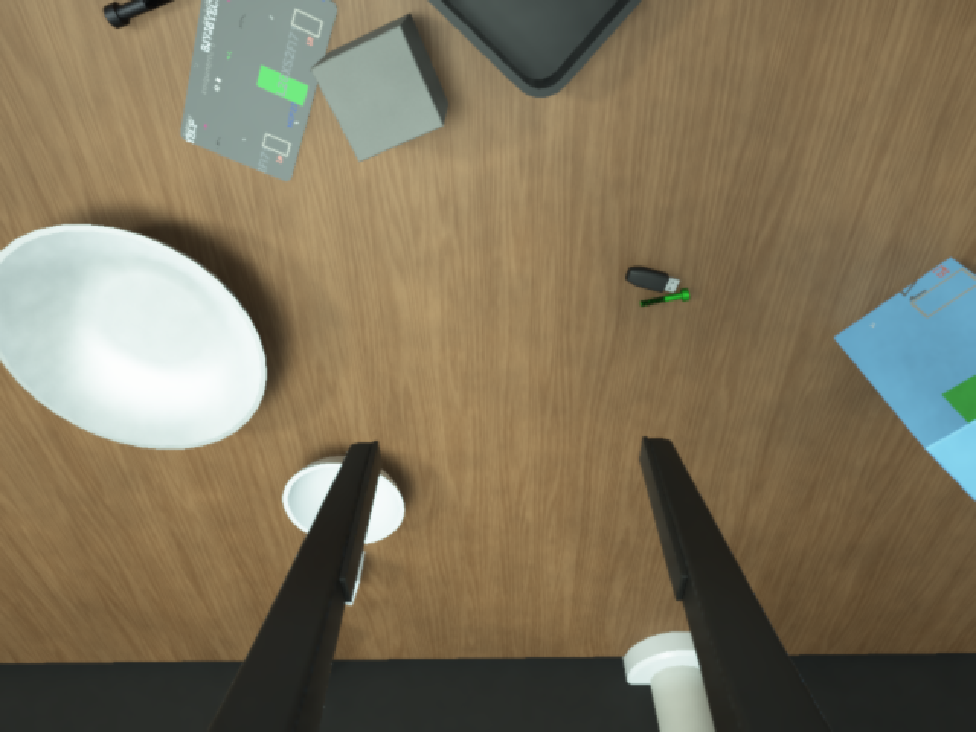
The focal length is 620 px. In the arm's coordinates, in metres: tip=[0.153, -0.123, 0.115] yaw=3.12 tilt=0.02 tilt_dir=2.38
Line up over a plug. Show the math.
Plug: pixel (651, 279)
Where the gripper would land: (498, 168)
Offset right in the picture ≈ 0.081 m
Offset up in the picture ≈ -0.061 m
Picture right, in the arm's axes = (cos(yaw), sin(yaw)) = (cos(3.12), sin(3.12)) = (-1.000, 0.022)
Picture up, in the arm's axes = (-sin(yaw), cos(yaw)) = (-0.022, -1.000)
Move = offset right * picture right + offset up * picture up = 0.081 * (-1.000, 0.022) + (-0.061) * (-0.022, -1.000) = (-0.080, 0.063) m
Target = tip + move = (0.153, -0.123) + (-0.080, 0.063) = (0.073, -0.060) m
Distance to move = sqrt((-0.080)^2 + 0.063^2) = 0.102 m
Lined up already (within 0.02 m)? 0.102 >= 0.02, so no
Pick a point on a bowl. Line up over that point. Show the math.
Bowl: pixel (127, 337)
Where the gripper would land: (498, 168)
Offset right in the picture ≈ -0.219 m
Offset up in the picture ≈ -0.090 m
Picture right, in the arm's axes = (cos(yaw), sin(yaw)) = (cos(3.12), sin(3.12)) = (-1.000, 0.022)
Picture up, in the arm's axes = (-sin(yaw), cos(yaw)) = (-0.022, -1.000)
Move = offset right * picture right + offset up * picture up = -0.219 * (-1.000, 0.022) + (-0.090) * (-0.022, -1.000) = (0.221, 0.085) m
Target = tip + move = (0.153, -0.123) + (0.221, 0.085) = (0.374, -0.038) m
Distance to move = sqrt(0.221^2 + 0.085^2) = 0.237 m
Lined up already (within 0.02 m)? 0.237 >= 0.02, so no
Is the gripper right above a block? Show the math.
Block: pixel (383, 89)
Where the gripper would land: (498, 168)
Offset right in the picture ≈ -0.045 m
Offset up in the picture ≈ 0.047 m
Picture right, in the arm's axes = (cos(yaw), sin(yaw)) = (cos(3.12), sin(3.12)) = (-1.000, 0.022)
Picture up, in the arm's axes = (-sin(yaw), cos(yaw)) = (-0.022, -1.000)
Move = offset right * picture right + offset up * picture up = -0.045 * (-1.000, 0.022) + 0.047 * (-0.022, -1.000) = (0.044, -0.048) m
Target = tip + move = (0.153, -0.123) + (0.044, -0.048) = (0.197, -0.171) m
Distance to move = sqrt(0.044^2 + (-0.048)^2) = 0.065 m
Lined up (within 0.02 m)? 0.065 >= 0.02, so no
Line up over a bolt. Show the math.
Bolt: pixel (667, 298)
Where the gripper would land: (498, 168)
Offset right in the picture ≈ 0.092 m
Offset up in the picture ≈ -0.074 m
Picture right, in the arm's axes = (cos(yaw), sin(yaw)) = (cos(3.12), sin(3.12)) = (-1.000, 0.022)
Picture up, in the arm's axes = (-sin(yaw), cos(yaw)) = (-0.022, -1.000)
Move = offset right * picture right + offset up * picture up = 0.092 * (-1.000, 0.022) + (-0.074) * (-0.022, -1.000) = (-0.090, 0.076) m
Target = tip + move = (0.153, -0.123) + (-0.090, 0.076) = (0.063, -0.047) m
Distance to move = sqrt((-0.090)^2 + 0.076^2) = 0.118 m
Lined up already (within 0.02 m)? 0.118 >= 0.02, so no
